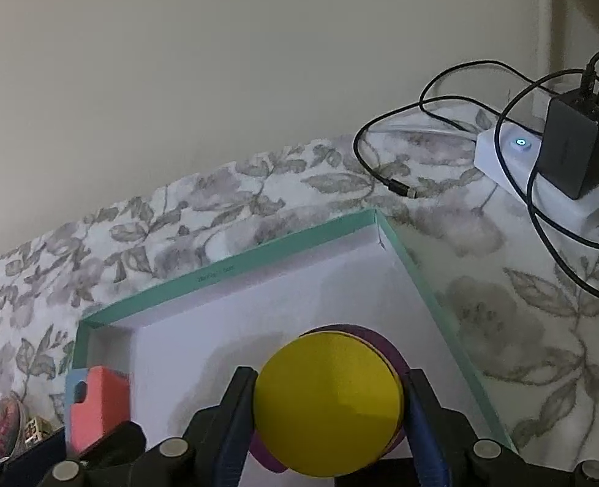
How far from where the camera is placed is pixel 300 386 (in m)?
0.10

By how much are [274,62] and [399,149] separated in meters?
0.16

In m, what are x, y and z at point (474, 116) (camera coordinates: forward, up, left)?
(0.340, 0.133, -0.174)

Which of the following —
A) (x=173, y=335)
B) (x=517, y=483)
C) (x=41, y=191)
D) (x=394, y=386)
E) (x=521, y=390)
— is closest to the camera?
(x=517, y=483)

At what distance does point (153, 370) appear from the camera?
0.749ft

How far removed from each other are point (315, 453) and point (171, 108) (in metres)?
0.38

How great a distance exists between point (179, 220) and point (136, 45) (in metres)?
0.20

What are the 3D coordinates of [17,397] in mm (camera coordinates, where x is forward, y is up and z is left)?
(244, -126, 253)

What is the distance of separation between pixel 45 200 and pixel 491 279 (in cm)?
51.5

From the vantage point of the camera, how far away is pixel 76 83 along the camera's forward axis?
34.0cm

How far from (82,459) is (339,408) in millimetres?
97

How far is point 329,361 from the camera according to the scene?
0.341ft

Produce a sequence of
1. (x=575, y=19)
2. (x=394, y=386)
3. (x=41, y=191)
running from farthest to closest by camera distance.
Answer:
(x=41, y=191) > (x=575, y=19) > (x=394, y=386)

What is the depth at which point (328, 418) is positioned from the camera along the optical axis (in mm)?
99

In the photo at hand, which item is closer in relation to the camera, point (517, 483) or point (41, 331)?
point (517, 483)

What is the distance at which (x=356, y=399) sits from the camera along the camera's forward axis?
9.9 cm

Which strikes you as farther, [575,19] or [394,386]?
[575,19]

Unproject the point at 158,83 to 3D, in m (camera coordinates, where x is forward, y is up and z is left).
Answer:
(0.358, 0.173, 0.151)

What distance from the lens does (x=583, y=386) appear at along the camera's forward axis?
150mm

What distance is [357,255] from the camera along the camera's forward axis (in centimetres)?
25.1

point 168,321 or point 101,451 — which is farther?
point 168,321

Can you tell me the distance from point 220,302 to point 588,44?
51.6cm

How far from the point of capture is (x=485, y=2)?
31.1 centimetres
